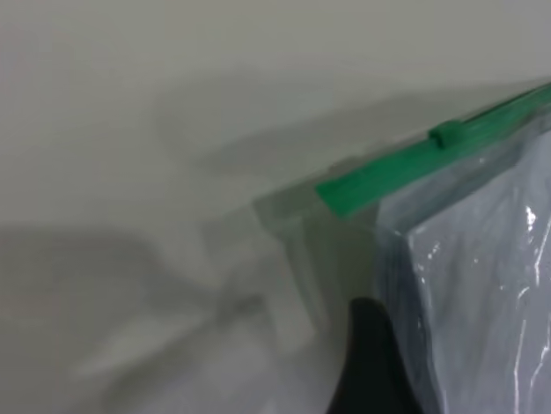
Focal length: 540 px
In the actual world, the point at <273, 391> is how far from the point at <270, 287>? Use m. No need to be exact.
Approx. 0.03m.

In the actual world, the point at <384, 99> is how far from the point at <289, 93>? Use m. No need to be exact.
Approx. 0.04m.

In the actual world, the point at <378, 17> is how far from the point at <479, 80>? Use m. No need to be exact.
Approx. 0.06m.

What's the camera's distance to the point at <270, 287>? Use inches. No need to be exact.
Approx. 6in.

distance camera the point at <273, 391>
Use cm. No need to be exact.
Approx. 16cm.

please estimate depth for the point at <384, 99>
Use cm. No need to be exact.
Approx. 19cm.

